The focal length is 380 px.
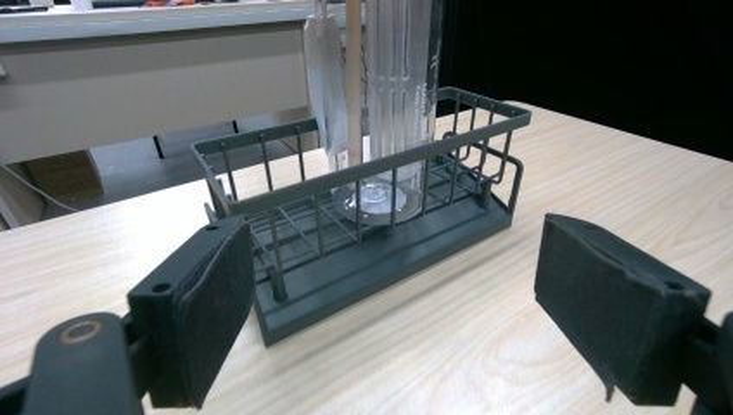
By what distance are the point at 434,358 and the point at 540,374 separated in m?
0.063

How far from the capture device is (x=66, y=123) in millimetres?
1370

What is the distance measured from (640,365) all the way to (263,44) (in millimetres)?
1718

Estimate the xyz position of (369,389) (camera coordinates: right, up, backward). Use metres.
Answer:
(0.001, -0.104, -0.214)

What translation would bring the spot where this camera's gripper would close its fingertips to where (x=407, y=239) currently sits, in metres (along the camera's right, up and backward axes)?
(0.023, -0.018, -0.187)

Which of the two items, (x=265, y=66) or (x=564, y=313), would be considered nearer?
(x=564, y=313)

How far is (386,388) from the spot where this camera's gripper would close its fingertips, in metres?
0.139

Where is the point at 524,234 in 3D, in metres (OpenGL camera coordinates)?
(0.145, -0.024, -0.343)

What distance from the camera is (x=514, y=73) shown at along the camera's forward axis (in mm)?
1025

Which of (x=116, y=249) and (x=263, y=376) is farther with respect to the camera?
(x=116, y=249)

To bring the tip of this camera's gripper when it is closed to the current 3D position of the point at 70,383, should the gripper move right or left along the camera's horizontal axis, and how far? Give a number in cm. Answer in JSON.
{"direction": "left", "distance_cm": 4.9}

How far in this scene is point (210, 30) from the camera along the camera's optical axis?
1.437m

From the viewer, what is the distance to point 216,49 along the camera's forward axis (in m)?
1.482

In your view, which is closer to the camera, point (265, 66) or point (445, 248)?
point (445, 248)

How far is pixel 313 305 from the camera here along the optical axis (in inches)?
9.78

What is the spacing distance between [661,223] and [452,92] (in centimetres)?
23.7

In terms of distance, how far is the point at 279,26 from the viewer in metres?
1.549

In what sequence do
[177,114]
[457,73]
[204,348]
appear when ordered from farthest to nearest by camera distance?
[177,114] > [457,73] > [204,348]

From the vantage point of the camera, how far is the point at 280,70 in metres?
1.651

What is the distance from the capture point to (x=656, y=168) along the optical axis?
0.458 m

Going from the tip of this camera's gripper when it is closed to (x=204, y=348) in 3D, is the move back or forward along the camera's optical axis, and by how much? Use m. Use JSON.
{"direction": "back", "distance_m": 0.041}

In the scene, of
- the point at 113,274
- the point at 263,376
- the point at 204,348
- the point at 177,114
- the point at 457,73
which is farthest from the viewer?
the point at 177,114

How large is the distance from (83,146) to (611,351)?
1.789 meters

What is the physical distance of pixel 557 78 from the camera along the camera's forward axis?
0.927 meters

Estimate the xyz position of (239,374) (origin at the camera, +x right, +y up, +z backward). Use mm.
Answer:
(-75, -98, -220)

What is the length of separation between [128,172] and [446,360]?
2.203 meters

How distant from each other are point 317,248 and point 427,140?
11.1 centimetres
